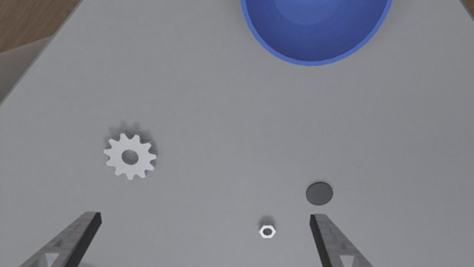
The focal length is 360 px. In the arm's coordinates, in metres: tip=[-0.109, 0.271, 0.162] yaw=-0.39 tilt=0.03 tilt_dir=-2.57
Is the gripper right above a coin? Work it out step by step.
Coin: pixel (319, 193)
Spot straight below the gripper: (223, 99)
Error right in the image ≈ 0.083 m
Error up in the image ≈ -0.081 m
Image right, in the arm's axes = (cos(yaw), sin(yaw)) = (cos(-0.39), sin(-0.39)) = (0.925, -0.380)
Image up, in the arm's axes = (-sin(yaw), cos(yaw)) = (0.380, 0.925)
Move = error right × image right + error up × image up = 0.083 × (0.925, -0.380) + (-0.081) × (0.380, 0.925) = (0.046, -0.106) m
New position = tip + move = (-0.109, 0.271) + (0.046, -0.106) = (-0.063, 0.165) m
Distance to move = √(0.046² + (-0.106)²) = 0.116 m
Lined up (within 0.02 m)? 0.116 ≥ 0.02, so no
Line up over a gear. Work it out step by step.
Gear: pixel (134, 145)
Spot straight below the gripper: (223, 99)
Error right in the image ≈ -0.069 m
Error up in the image ≈ -0.037 m
Image right, in the arm's axes = (cos(yaw), sin(yaw)) = (cos(-0.39), sin(-0.39)) = (0.925, -0.380)
Image up, in the arm's axes = (-sin(yaw), cos(yaw)) = (0.380, 0.925)
Move = error right × image right + error up × image up = -0.069 × (0.925, -0.380) + (-0.037) × (0.380, 0.925) = (-0.078, -0.008) m
New position = tip + move = (-0.109, 0.271) + (-0.078, -0.008) = (-0.187, 0.263) m
Distance to move = √((-0.078)² + (-0.008)²) = 0.078 m
Already lined up (within 0.02 m)? 0.078 ≥ 0.02, so no
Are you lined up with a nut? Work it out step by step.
Nut: pixel (269, 232)
Spot straight below the gripper: (223, 99)
Error right in the image ≈ 0.042 m
Error up in the image ≈ -0.123 m
Image right, in the arm's axes = (cos(yaw), sin(yaw)) = (cos(-0.39), sin(-0.39)) = (0.925, -0.380)
Image up, in the arm's axes = (-sin(yaw), cos(yaw)) = (0.380, 0.925)
Move = error right × image right + error up × image up = 0.042 × (0.925, -0.380) + (-0.123) × (0.380, 0.925) = (-0.008, -0.130) m
New position = tip + move = (-0.109, 0.271) + (-0.008, -0.130) = (-0.117, 0.141) m
Distance to move = √((-0.008)² + (-0.130)²) = 0.130 m
Lined up (within 0.02 m)? 0.130 ≥ 0.02, so no
